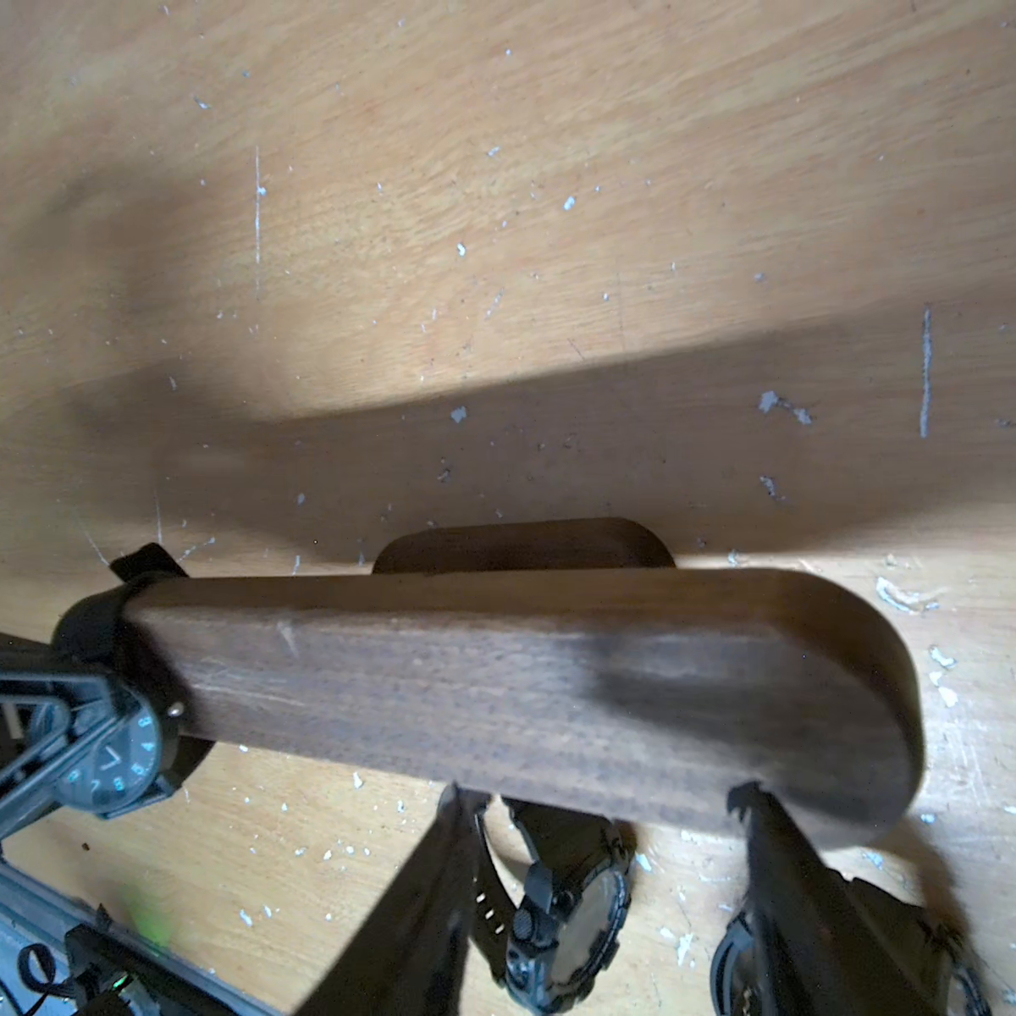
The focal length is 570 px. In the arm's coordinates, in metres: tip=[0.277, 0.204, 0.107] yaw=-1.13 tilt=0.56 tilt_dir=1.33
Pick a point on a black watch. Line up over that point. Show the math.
Black watch: at (548, 943)
Going straight down, the gripper lands at: (629, 784)
Error right in the image ≈ -0.043 m
Error up in the image ≈ -0.081 m
Image right, in the arm's axes = (cos(yaw), sin(yaw)) = (cos(-1.13), sin(-1.13)) = (0.427, -0.904)
Image up, in the arm's axes = (-sin(yaw), cos(yaw)) = (0.904, 0.427)
Move = error right · image right + error up · image up = -0.043 · (0.427, -0.904) + (-0.081) · (0.904, 0.427) = (-0.092, 0.004) m
Goal = tip + move = (0.277, 0.204) + (-0.092, 0.004) = (0.185, 0.208) m
Length of the move = √((-0.092)² + 0.004²) = 0.092 m
Lined up to begin with (within 0.02 m)? 0.092 ≥ 0.02, so no
